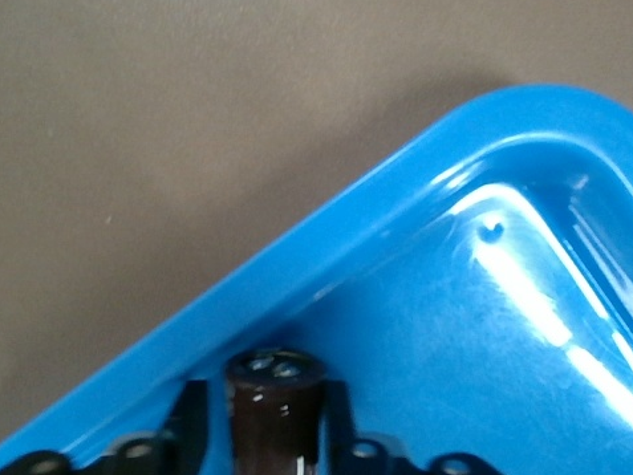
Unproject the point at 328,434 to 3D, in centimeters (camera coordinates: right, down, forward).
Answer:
(0.3, 5.1, 13.4)

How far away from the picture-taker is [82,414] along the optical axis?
14.5cm

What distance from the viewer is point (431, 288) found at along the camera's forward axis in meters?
0.16

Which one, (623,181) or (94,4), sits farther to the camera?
(94,4)

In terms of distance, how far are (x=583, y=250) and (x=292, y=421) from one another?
0.323 feet

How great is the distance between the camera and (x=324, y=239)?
133 mm

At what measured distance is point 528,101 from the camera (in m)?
0.13

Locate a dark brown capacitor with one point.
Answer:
[272, 439]

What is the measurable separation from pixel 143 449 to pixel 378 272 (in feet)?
0.27

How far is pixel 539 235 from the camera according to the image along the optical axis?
0.16 m

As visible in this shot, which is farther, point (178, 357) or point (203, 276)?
point (203, 276)

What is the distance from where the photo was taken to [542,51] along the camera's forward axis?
0.15 meters

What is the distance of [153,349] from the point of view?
0.464ft

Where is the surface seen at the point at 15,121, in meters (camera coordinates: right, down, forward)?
(-0.096, -0.037, 0.159)

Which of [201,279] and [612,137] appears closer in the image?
[612,137]

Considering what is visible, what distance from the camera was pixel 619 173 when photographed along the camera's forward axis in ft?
0.42

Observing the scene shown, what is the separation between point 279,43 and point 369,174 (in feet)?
0.17

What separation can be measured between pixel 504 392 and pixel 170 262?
0.11 meters
